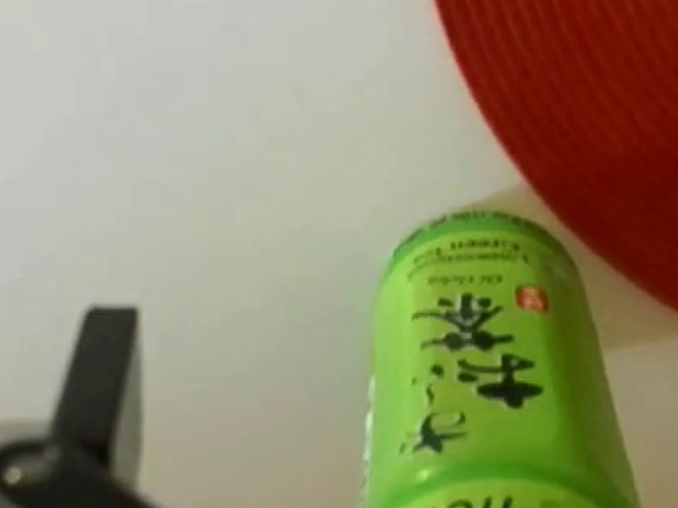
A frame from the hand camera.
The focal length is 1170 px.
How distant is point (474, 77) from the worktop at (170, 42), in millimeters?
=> 96 millimeters.
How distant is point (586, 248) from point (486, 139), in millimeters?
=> 49 millimeters.
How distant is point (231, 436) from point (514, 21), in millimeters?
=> 185 millimeters.
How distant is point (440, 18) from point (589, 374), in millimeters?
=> 117 millimeters.
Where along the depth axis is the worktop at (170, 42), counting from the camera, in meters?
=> 0.370 meters.
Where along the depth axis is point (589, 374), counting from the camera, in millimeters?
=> 310 millimeters.
